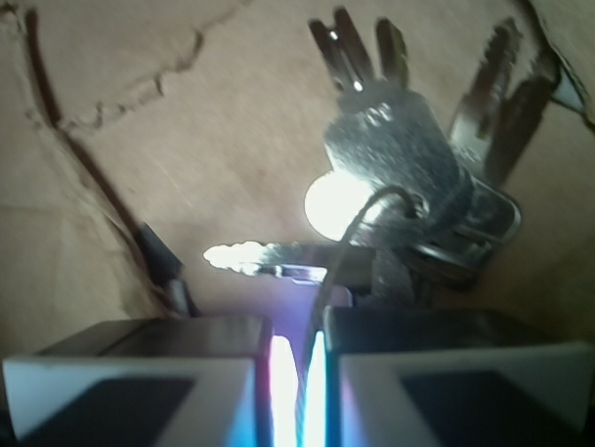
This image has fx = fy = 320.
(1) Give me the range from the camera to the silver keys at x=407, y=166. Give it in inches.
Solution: Roughly 2.7 in.
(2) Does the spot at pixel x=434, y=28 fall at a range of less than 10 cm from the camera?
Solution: yes
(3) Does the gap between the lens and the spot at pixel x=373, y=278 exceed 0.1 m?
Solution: no
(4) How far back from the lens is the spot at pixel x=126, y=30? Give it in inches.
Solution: 2.9 in or so.
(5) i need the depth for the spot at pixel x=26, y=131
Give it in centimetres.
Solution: Maybe 7.4 cm.
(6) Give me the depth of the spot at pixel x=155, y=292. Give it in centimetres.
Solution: I'd estimate 6.8 cm.
